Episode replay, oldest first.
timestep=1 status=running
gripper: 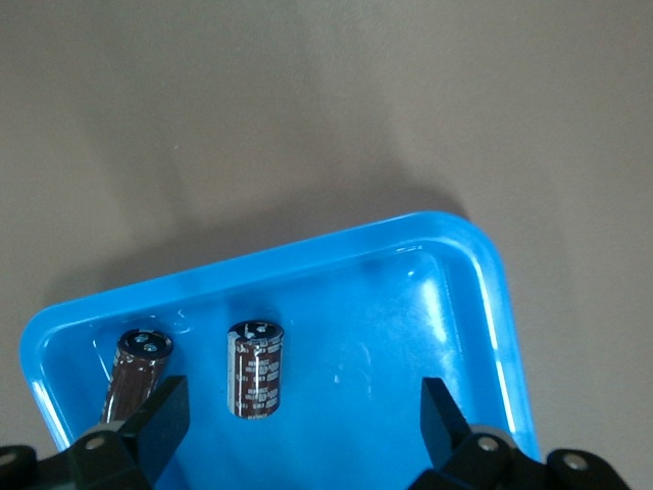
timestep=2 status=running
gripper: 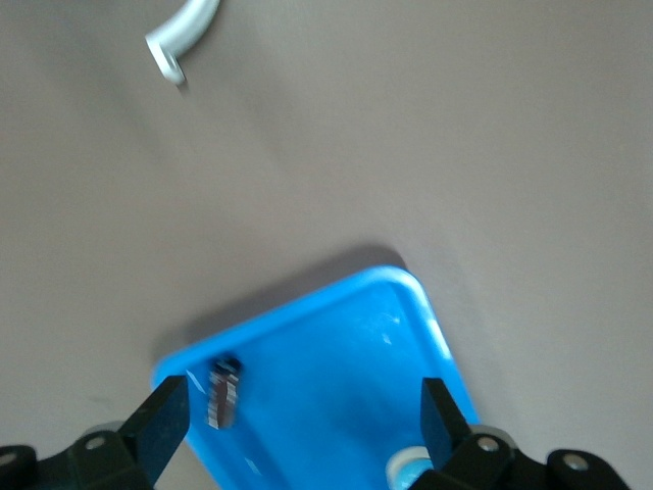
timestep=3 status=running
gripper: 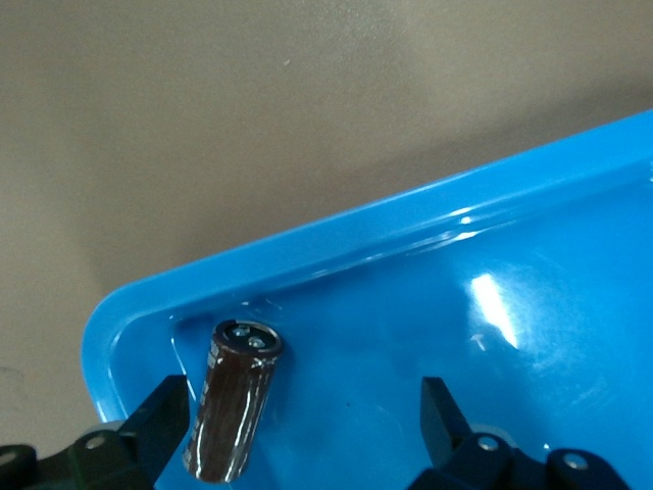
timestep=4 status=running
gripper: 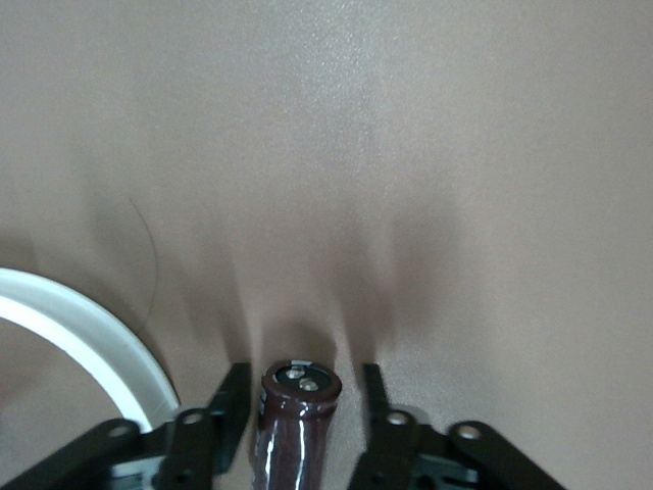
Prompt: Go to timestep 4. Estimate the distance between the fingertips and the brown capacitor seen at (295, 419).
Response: Approx. 3.2 cm

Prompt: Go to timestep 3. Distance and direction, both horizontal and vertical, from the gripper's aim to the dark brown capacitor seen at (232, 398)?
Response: 2.7 cm to the left; 0.6 cm up

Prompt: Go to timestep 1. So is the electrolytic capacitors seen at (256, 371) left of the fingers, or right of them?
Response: Left

